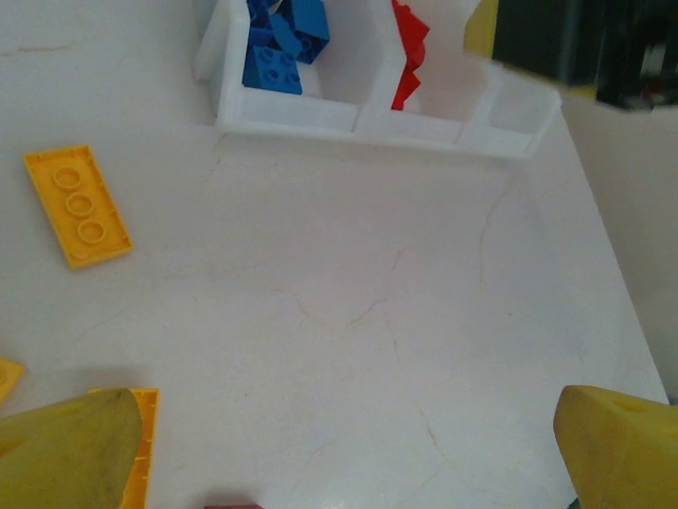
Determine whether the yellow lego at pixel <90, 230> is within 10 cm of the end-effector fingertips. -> nope
